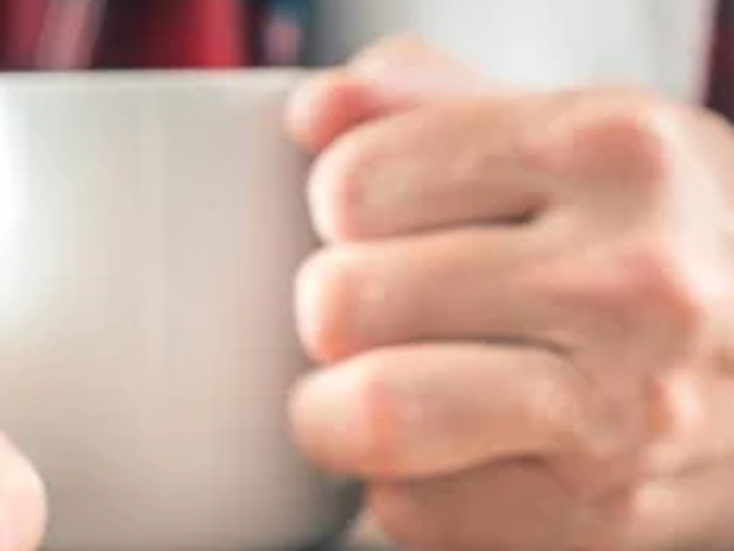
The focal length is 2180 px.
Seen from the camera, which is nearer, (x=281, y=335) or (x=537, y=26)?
(x=281, y=335)

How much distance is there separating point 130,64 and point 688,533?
0.49 meters

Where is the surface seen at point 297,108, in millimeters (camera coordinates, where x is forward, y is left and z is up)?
(503, 16, 38)

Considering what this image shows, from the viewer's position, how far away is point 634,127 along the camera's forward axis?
53 cm

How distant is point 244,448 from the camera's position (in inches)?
19.8

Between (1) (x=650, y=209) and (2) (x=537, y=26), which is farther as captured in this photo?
(2) (x=537, y=26)

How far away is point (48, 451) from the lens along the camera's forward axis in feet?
1.62

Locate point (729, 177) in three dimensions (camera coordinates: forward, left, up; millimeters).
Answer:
(567, -92, 25)

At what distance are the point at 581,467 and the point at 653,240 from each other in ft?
0.19

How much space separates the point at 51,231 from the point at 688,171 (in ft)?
0.53

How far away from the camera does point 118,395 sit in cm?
49

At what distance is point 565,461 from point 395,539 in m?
0.05

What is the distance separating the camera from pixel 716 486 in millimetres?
540

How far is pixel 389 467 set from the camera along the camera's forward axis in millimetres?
508

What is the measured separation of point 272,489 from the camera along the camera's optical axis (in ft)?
1.67

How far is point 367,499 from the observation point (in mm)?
535

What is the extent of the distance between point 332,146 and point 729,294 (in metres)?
0.11

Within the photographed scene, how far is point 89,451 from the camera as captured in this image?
49 centimetres

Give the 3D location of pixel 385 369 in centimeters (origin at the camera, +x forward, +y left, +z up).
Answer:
(50, 0, -2)

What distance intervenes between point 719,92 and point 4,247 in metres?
0.47

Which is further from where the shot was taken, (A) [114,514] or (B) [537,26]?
(B) [537,26]
